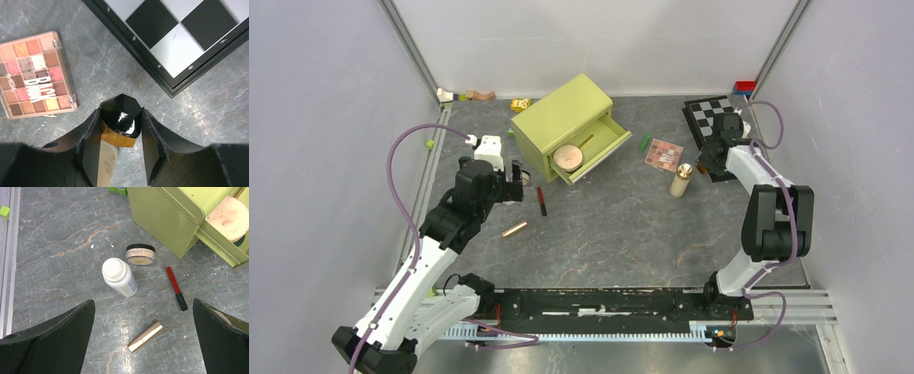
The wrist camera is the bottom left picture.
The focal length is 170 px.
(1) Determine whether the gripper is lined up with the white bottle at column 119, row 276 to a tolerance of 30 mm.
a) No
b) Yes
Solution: a
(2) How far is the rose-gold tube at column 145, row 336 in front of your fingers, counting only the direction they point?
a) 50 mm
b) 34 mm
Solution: a
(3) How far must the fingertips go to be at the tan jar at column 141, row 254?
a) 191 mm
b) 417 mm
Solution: a
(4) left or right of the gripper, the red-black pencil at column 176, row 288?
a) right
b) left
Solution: a
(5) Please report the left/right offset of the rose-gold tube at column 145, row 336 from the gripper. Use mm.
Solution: right: 3 mm
